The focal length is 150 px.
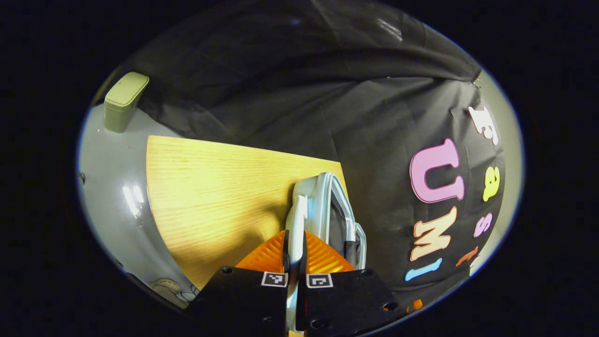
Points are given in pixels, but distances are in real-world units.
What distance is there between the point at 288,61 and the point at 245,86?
0.666 ft

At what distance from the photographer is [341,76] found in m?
0.511

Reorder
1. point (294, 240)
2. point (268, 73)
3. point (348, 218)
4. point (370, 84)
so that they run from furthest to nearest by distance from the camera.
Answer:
point (370, 84) → point (268, 73) → point (348, 218) → point (294, 240)

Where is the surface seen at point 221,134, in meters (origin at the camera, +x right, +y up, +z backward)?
(-0.421, 0.232, -0.701)

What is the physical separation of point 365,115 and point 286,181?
2.091 ft

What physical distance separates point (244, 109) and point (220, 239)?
0.669 m

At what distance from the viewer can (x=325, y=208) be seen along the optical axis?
0.555 feet

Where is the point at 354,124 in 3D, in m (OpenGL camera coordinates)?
(0.272, 0.271, -0.683)

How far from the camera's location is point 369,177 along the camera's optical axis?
0.671 meters

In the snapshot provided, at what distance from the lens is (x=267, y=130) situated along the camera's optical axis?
2.673 ft

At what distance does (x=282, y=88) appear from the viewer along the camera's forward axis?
0.545 metres

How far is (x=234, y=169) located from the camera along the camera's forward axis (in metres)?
0.148

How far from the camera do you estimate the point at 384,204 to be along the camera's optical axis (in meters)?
0.630

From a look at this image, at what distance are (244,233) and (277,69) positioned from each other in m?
0.581

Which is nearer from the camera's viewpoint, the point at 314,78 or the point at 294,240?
the point at 294,240

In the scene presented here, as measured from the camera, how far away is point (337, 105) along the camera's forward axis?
675 millimetres

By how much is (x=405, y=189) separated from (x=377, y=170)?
17.6 centimetres

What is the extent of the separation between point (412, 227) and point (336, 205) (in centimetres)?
60.1

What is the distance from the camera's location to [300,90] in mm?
580

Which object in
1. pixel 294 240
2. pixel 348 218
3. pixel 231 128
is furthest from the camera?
pixel 231 128

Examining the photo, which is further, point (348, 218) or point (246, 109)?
point (246, 109)

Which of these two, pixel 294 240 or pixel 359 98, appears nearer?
pixel 294 240

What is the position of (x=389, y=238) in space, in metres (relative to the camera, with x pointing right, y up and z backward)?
(0.462, -0.389, -0.604)
